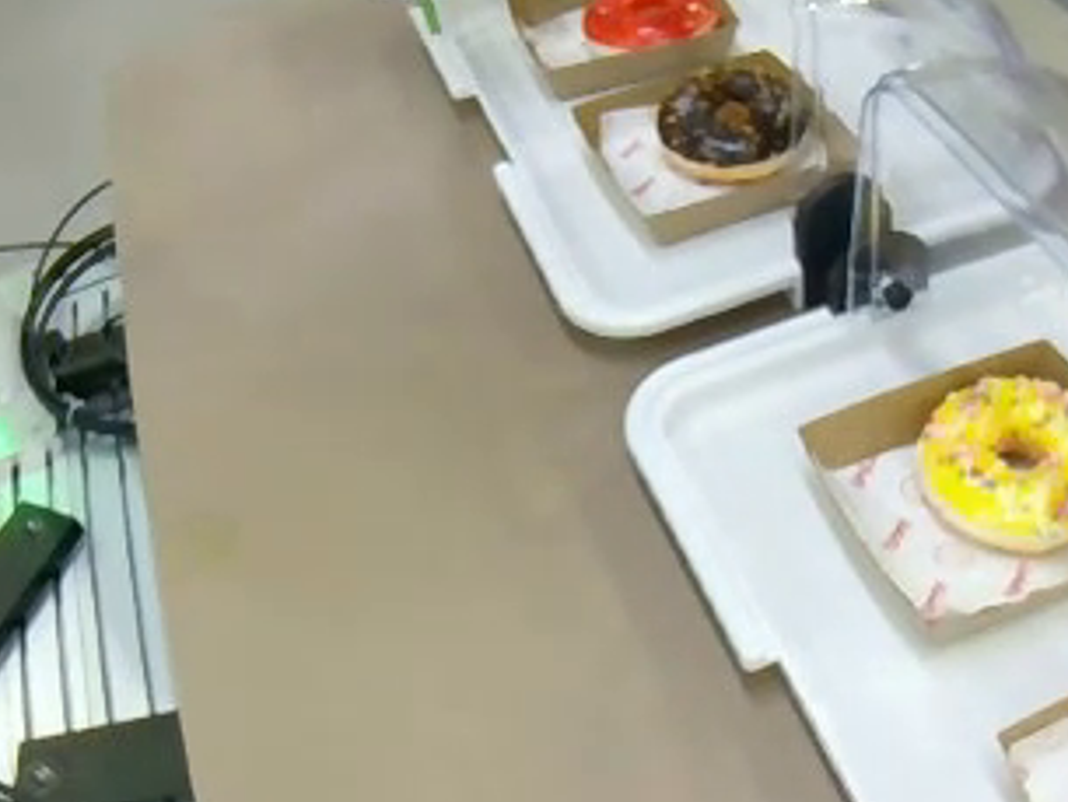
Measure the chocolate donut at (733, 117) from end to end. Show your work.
True span ≈ 8.5 cm
Edges: (660, 122), (796, 122)
Apparent span = 796 − 660 = 136 px
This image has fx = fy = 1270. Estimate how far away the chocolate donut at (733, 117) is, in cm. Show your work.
Distance from the camera = focal length × true span / apparent span = 1270 × 8.5 / 136 = 79.4 cm
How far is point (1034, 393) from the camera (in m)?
0.58
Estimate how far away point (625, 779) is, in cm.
53.9
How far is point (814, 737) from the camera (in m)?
0.54
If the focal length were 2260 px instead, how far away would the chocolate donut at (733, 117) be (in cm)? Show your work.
Distance from the camera = focal length × true span / apparent span = 2260 × 8.5 / 136 = 141.2 cm
